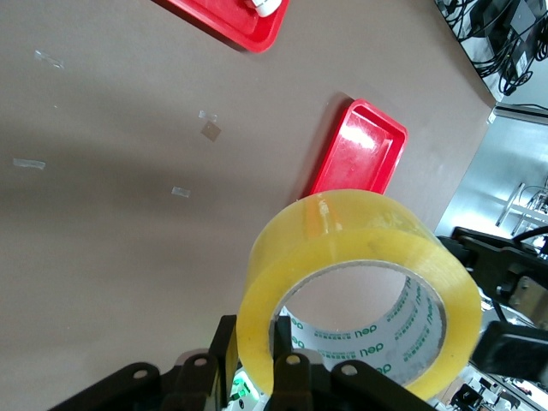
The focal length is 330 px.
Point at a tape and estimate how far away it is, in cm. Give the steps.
Location: (331, 233)
Edges: (245, 288), (479, 298)
Apparent span = √((479 − 245)² + (298 − 288)²) = 234 px
True span ≈ 9.7 cm
Distance from the camera = focal length × true span ÷ apparent span = 330 × 9.7 ÷ 234 = 13.7 cm
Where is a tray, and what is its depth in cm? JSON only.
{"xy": [368, 145], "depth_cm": 81.0}
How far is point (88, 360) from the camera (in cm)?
57.9
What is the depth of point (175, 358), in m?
0.713
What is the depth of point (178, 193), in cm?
55.6
